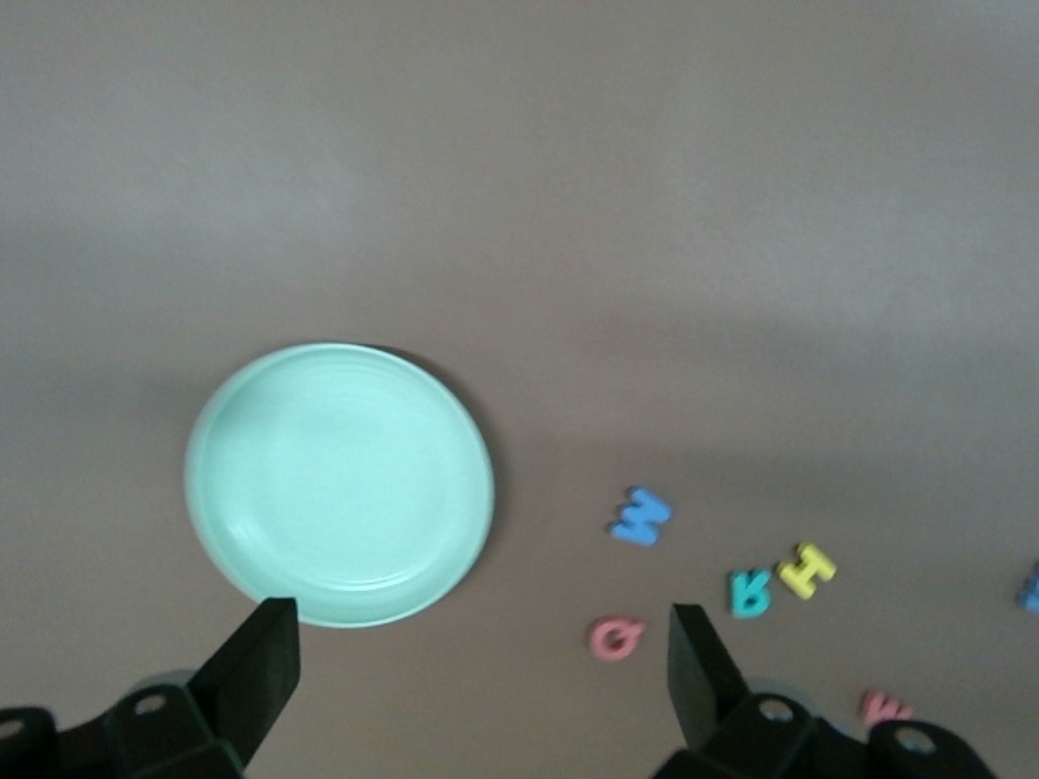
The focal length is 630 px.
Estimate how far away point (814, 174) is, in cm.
40.4
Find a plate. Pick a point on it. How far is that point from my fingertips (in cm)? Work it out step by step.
Where the fingertips would meet: pixel (485, 634), depth ≈ 16.4 cm
Plate: pixel (341, 479), depth ≈ 43.4 cm
Ahead = object depth - fingertip depth = 43.4 - 16.4 = 27.0 cm
Right of the fingertips ≈ -11.6 cm
Down from the fingertips ≈ -0.5 cm
Total distance = sqrt(ahead^2 + right^2 + down^2) = sqrt(27.0^2 + (-11.6)^2 + (-0.5)^2) = 29.4 cm
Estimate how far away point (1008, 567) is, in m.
0.465
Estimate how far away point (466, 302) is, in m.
0.416
